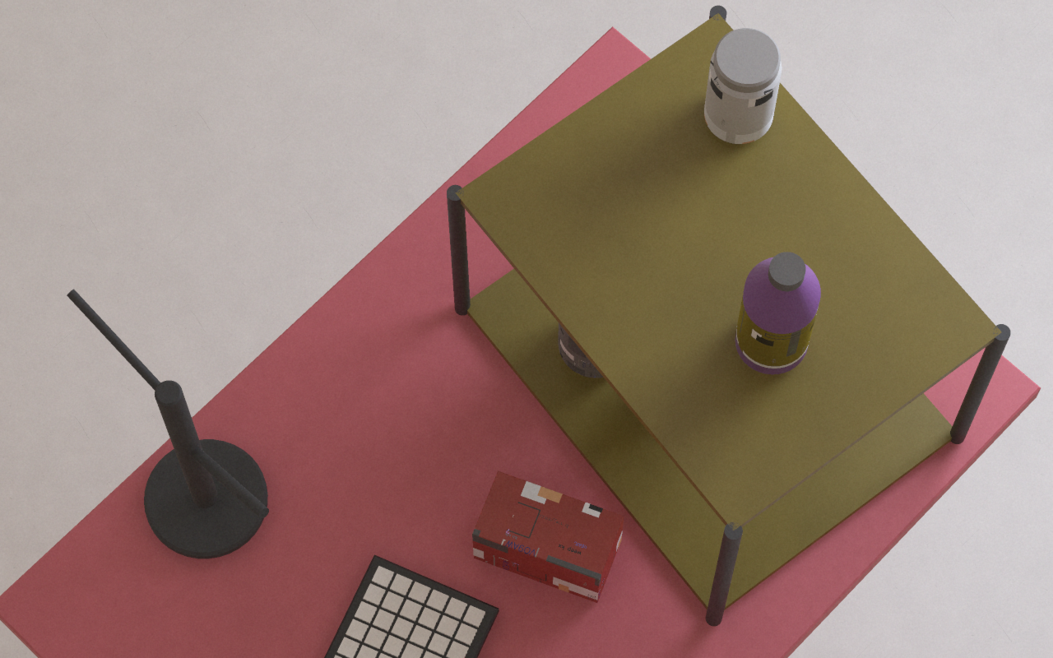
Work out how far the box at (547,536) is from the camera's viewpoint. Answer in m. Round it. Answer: 2.5 meters.
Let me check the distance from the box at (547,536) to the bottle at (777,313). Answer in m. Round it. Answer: 0.4 meters.
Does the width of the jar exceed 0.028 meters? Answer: Yes.
